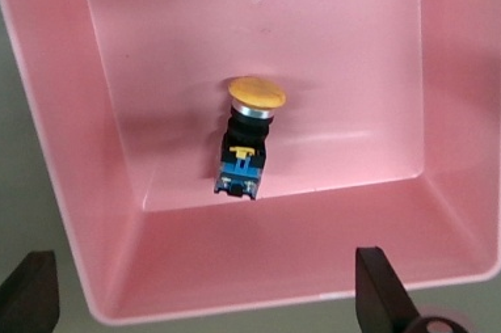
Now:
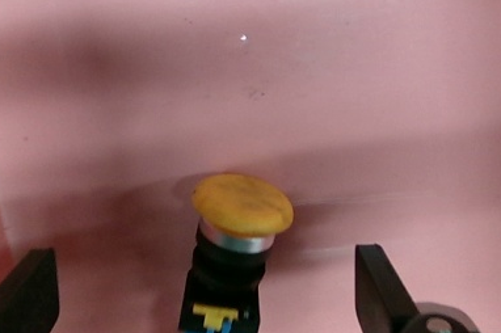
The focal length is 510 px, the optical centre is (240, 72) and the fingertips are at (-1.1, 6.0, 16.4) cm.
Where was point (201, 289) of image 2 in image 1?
[233, 140]
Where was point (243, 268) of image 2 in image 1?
[257, 127]
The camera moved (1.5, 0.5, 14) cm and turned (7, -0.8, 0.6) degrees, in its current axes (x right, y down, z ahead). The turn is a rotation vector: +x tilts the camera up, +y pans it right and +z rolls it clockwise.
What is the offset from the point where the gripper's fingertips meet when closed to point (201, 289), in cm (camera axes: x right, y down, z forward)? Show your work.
Same point in image 1: (233, 140)
Lens distortion: small
With the camera's turn undone = (233, 140) rotated by (-7, 0.8, -0.6) degrees = (241, 205)
Disparity in y = 205 - 289 = -84 px
Pixels from centre = 205 - 72 = 133 px
Depth = (focal length * move down - pixels from centre * move ahead) / disparity = (510 * 0.5 - 133 * 14) / (-84) = (255 - 1862) / (-84) = -1607 / (-84) = 19.1 cm
Right of the camera = (x - centre x) * depth / focal length = (201 - 240) * 19.1 / 510 = -1.5 cm
Down from the camera = (y - centre y) * depth / focal length = (289 - 72) * 19.1 / 510 = 8.1 cm
From the fingertips = (right, down, depth) - fingertips = (-1.5, 8.1, 19.1) - (-1.1, 6.0, 16.4) = (-0.4, 2.1, 2.7) cm
Between the fingers? no
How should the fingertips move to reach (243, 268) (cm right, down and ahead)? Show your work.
Same point in image 1: (257, 127)
Lens distortion: small
With the camera's turn undone = (257, 127) rotated by (-7, 0.8, -0.6) degrees = (265, 191)
Disparity in y = 191 - 268 = -77 px
Pixels from centre = 191 - 72 = 119 px
Depth = (focal length * move down - pixels from centre * move ahead) / disparity = (510 * 0.5 - 119 * 14) / (-77) = (255 - 1666) / (-77) = -1411 / (-77) = 18.3 cm
Right of the camera = (x - centre x) * depth / focal length = (243 - 240) * 18.3 / 510 = 0.1 cm
Down from the camera = (y - centre y) * depth / focal length = (268 - 72) * 18.3 / 510 = 7.0 cm
From the fingertips = (right, down, depth) - fingertips = (0.1, 7.0, 18.3) - (-1.1, 6.0, 16.4) = (1.2, 1.0, 1.9) cm
Between the fingers? no
